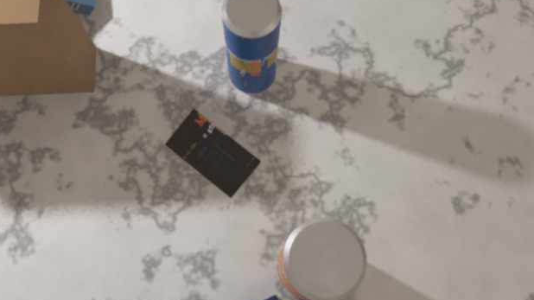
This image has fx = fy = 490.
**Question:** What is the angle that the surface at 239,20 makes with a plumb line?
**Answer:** 90 degrees.

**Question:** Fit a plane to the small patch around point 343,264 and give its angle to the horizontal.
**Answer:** 0 degrees.

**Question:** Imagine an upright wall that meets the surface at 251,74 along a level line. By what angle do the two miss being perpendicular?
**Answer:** 90 degrees.

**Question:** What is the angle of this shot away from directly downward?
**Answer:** 16 degrees.

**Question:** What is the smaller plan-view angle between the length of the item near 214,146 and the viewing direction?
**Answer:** 56 degrees.

